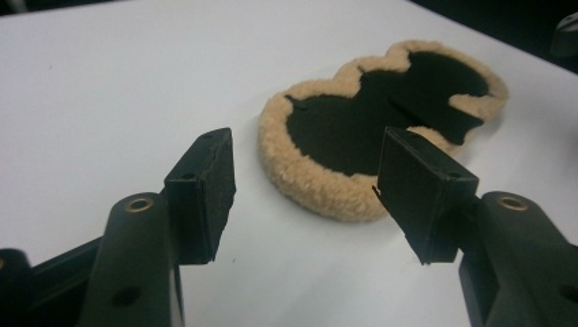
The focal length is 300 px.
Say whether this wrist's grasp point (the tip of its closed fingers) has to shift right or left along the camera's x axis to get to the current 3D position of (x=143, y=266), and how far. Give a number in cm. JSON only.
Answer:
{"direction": "left", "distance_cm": 3.2}

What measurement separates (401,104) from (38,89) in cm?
30.0

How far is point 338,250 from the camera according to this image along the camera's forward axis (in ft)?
0.609

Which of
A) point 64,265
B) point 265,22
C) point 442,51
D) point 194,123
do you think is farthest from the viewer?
point 265,22

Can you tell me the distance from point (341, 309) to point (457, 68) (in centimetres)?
28.9

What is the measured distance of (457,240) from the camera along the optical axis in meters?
0.080

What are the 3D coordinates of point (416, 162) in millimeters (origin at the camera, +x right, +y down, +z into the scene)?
(38, 0, 87)

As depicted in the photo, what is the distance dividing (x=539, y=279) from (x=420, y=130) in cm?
19.8

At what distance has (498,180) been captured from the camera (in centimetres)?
25.5

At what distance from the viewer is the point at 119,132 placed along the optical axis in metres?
0.220

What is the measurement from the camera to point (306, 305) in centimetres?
16.0

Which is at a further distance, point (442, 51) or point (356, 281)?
point (442, 51)

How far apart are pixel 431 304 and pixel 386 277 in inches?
1.13

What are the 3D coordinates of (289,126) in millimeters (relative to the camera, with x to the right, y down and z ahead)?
(0, -28, 217)

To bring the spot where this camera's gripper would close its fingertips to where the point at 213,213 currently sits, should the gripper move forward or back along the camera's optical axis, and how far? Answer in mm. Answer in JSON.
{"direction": "back", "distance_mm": 25}

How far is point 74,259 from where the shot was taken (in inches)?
2.59

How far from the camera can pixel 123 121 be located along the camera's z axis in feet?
0.749

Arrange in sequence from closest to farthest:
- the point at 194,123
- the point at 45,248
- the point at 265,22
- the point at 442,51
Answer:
1. the point at 45,248
2. the point at 194,123
3. the point at 442,51
4. the point at 265,22

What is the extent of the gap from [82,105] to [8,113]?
46 millimetres

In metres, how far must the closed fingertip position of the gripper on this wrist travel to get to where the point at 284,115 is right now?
0.120

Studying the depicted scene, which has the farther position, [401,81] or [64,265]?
[401,81]

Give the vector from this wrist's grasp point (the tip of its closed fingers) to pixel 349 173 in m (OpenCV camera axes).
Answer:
(0.035, 0.011, 0.087)

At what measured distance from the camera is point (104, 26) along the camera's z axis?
317 mm

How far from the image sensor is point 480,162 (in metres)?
0.266

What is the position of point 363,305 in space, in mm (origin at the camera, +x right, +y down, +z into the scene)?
(42, 80, 165)

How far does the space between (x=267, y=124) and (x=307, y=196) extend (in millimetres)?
61

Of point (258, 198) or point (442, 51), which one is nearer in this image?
point (258, 198)
